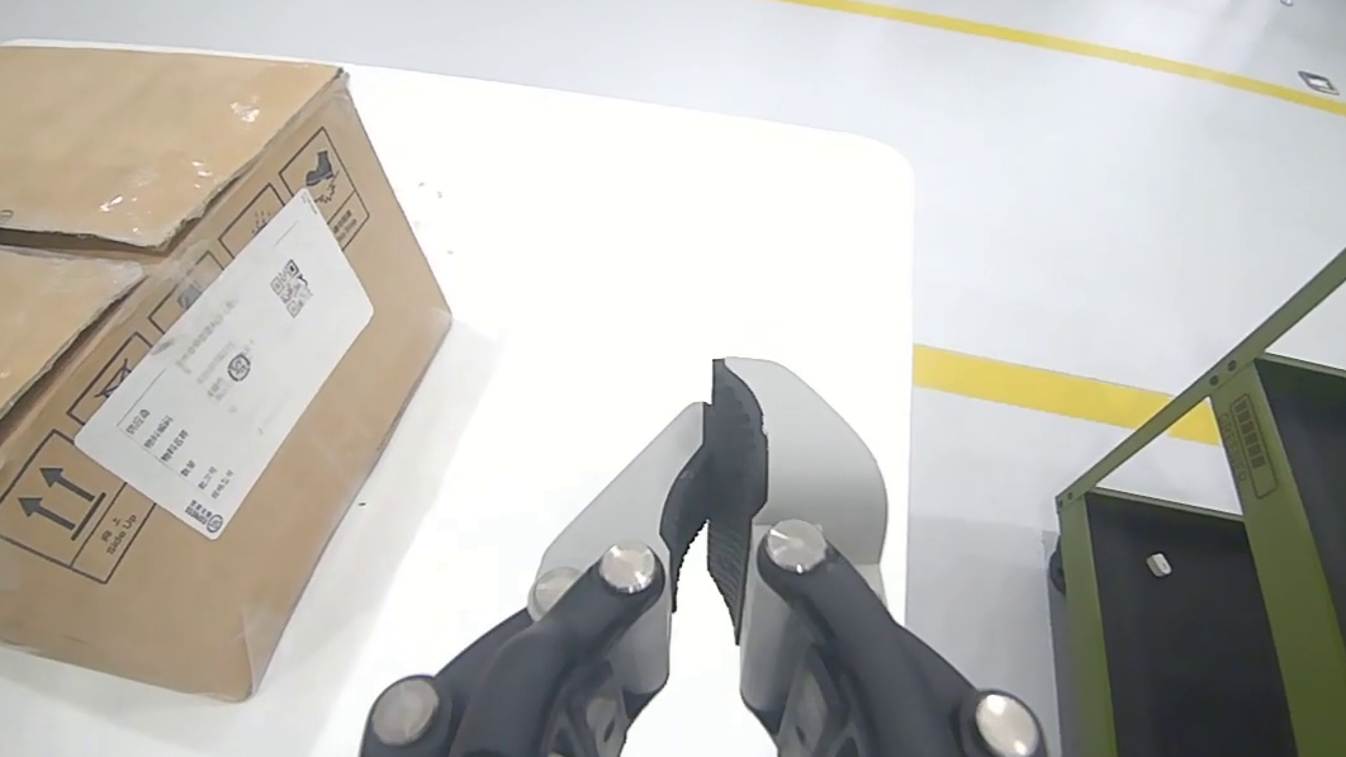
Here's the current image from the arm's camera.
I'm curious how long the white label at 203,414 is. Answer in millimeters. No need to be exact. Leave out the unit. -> 131
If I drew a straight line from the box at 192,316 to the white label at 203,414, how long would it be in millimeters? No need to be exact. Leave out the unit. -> 39
